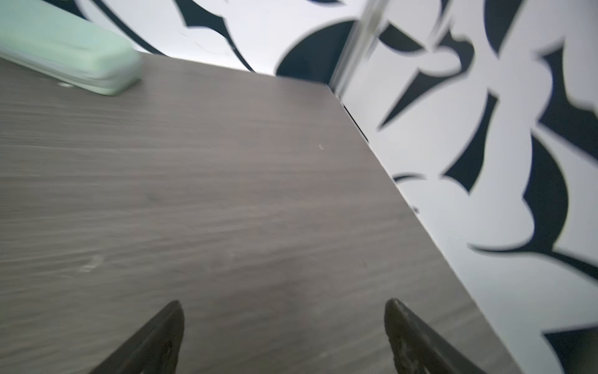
(1) Where in the image do you see a green case, and how far from the camera (in inches)? It may not be in the frame, in which case answer "NOT_FOUND".
Solution: [70, 55], 8.1 inches
